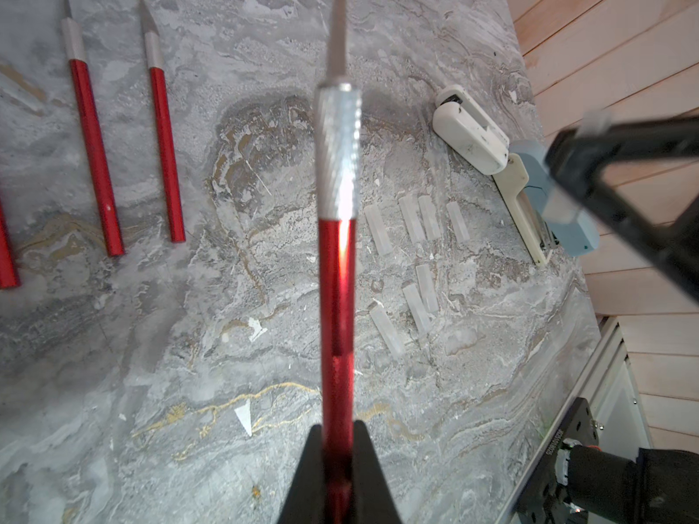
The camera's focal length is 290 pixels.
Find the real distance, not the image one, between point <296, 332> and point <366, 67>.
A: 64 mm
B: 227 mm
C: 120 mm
B
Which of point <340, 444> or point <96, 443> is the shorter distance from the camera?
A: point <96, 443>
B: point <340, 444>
B
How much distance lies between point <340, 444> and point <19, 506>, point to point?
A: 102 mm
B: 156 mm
B
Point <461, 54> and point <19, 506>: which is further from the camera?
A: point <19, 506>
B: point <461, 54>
B
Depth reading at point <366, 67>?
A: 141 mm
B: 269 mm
B
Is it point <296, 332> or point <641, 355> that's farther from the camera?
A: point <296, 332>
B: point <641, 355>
B
